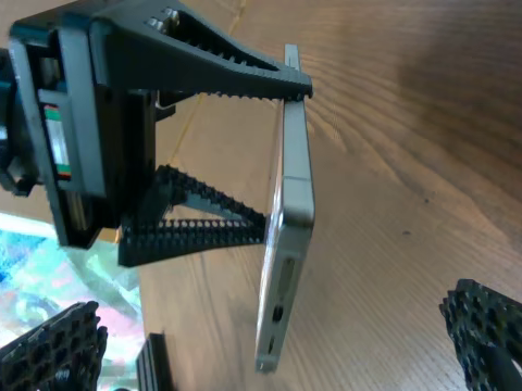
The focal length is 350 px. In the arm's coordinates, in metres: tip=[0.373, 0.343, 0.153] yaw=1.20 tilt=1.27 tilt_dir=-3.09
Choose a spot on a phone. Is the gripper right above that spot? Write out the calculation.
Phone: pixel (290, 221)
Going straight down, the gripper lands at: (518, 382)
Offset right in the picture ≈ 0.024 m, after correcting for the viewing angle (in raw pixels, the point is left of the landing spot)
Offset up in the picture ≈ 0.018 m
Picture right, in the arm's axes = (cos(yaw), sin(yaw)) = (cos(1.20), sin(1.20)) = (0.362, 0.932)
Picture up, in the arm's axes = (-sin(yaw), cos(yaw)) = (-0.932, 0.362)
Move = offset right · picture right + offset up · picture up = 0.024 · (0.362, 0.932) + 0.018 · (-0.932, 0.362) = (-0.008, 0.029) m
Target = tip + move = (0.373, 0.343) + (-0.008, 0.029) = (0.365, 0.372) m
Distance to move = √((-0.008)² + 0.029²) = 0.030 m
Lined up (within 0.02 m)? 0.030 ≥ 0.02, so no
